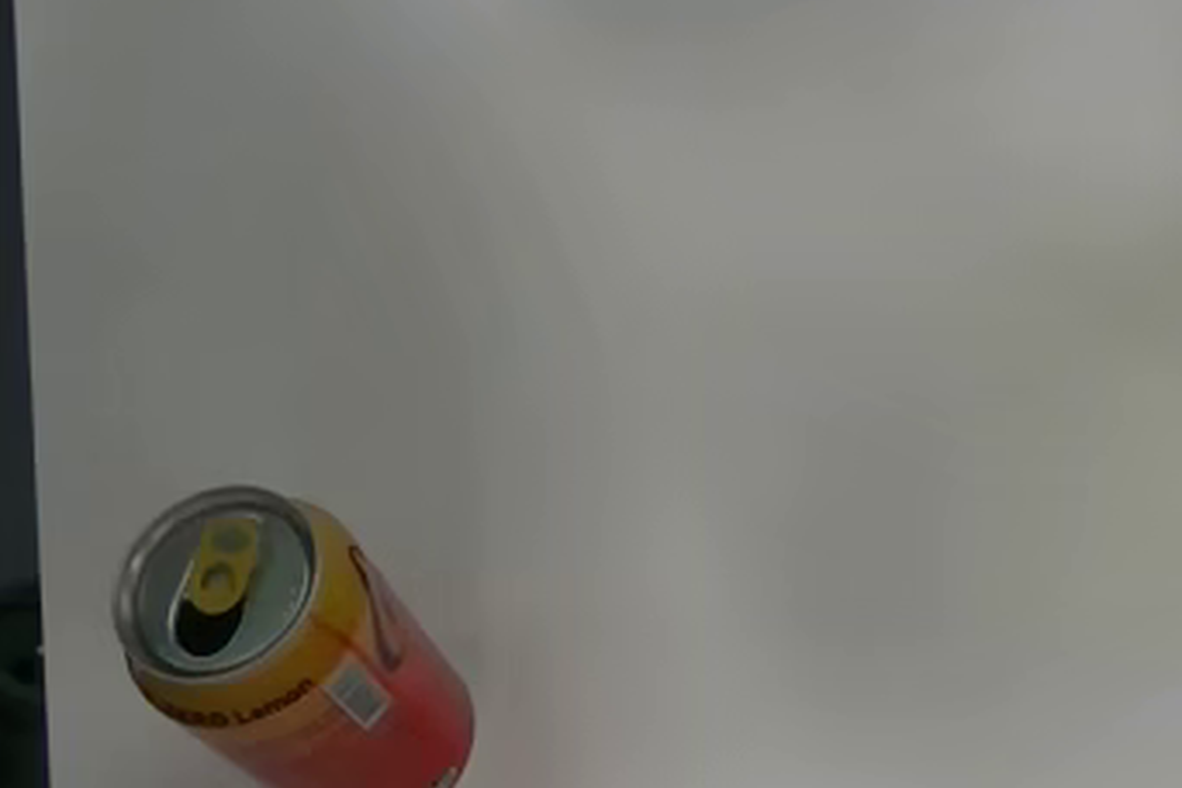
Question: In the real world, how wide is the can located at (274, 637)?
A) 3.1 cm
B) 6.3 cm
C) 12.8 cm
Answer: B

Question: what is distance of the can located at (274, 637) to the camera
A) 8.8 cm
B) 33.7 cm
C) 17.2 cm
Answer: B

